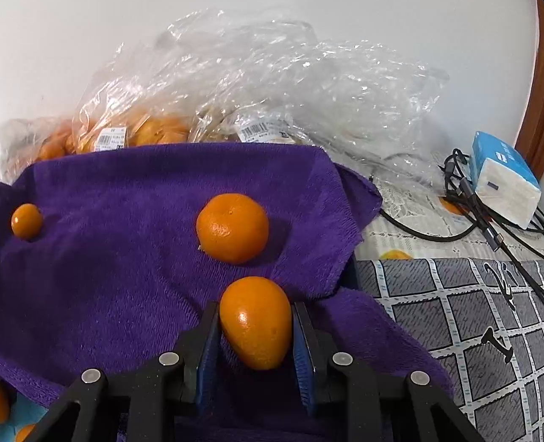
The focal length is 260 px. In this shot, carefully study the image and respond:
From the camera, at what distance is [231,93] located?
25.7 centimetres

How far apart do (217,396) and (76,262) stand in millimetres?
138

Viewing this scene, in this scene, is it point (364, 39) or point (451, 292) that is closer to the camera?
point (451, 292)

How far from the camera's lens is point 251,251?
14.2cm

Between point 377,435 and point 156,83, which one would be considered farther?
point 156,83

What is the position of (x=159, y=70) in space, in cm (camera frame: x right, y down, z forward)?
(-13.2, -18.7, 26.0)

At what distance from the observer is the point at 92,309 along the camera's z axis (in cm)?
12.4

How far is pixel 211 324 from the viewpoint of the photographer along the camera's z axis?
0.093 meters

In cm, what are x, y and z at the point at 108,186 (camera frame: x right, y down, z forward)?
(-15.3, -3.5, 21.0)

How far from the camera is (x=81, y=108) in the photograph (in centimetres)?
25.9

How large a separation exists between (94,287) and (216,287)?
82mm

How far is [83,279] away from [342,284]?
162 mm

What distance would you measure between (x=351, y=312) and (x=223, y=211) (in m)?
0.083

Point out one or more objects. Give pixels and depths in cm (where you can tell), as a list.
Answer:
- purple towel [115, 226]: 17.7 cm
- oval kumquat [256, 322]: 9.5 cm
- tissue pack [505, 184]
- mandarin [232, 227]: 13.7 cm

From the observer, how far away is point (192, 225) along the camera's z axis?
178 millimetres

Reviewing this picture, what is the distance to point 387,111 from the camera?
0.832ft

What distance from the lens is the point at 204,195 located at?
201 mm

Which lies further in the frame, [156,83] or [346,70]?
[156,83]
